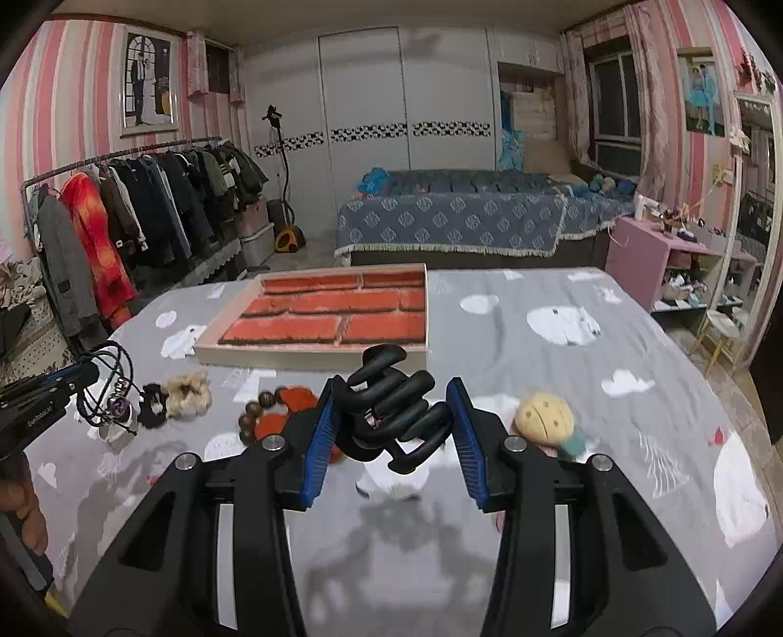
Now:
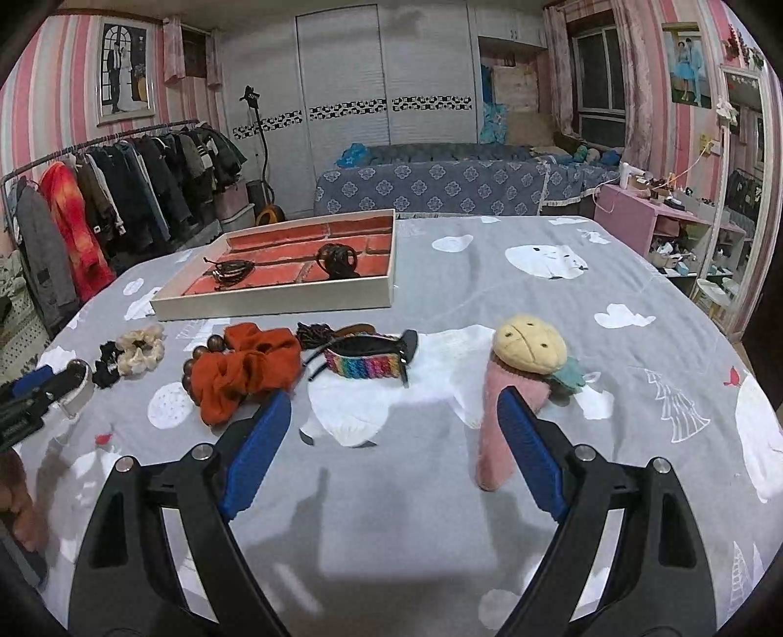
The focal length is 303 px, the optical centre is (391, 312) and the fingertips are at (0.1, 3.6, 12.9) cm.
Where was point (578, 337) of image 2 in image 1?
[585, 405]
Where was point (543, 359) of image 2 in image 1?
[554, 435]
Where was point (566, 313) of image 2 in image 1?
[578, 381]
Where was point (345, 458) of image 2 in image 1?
[396, 509]
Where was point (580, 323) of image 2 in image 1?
[589, 391]
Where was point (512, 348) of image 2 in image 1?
[531, 425]
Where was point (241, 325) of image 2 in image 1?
[295, 389]
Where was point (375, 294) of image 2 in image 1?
[413, 361]
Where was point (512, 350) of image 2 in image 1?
[530, 427]
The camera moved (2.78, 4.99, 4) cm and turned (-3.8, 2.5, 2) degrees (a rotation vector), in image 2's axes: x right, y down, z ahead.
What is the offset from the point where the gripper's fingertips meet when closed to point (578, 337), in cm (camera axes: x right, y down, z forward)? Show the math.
Same point in image 1: (585, 405)
Lens distortion: too large to triangulate
Depth by eye ~ 22.8 cm
Right of the camera ~ 16.4 cm
Down from the camera ~ 2.2 cm
Offset = (right, down, depth) - fingertips = (16.4, 2.2, 22.8) - (0.1, 3.6, 12.9) = (16.3, -1.4, 9.9) cm
Between the fingers? no
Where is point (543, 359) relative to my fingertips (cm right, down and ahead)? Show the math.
Same point in image 1: (554, 435)
Lens distortion: too large to triangulate
Depth by eye ~ 17.4 cm
Right of the camera ~ 9.7 cm
Down from the camera ~ 3.0 cm
Offset = (right, down, depth) - fingertips = (9.7, 3.0, 17.4) - (0.1, 3.6, 12.9) = (9.6, -0.6, 4.5) cm
Between the fingers? no
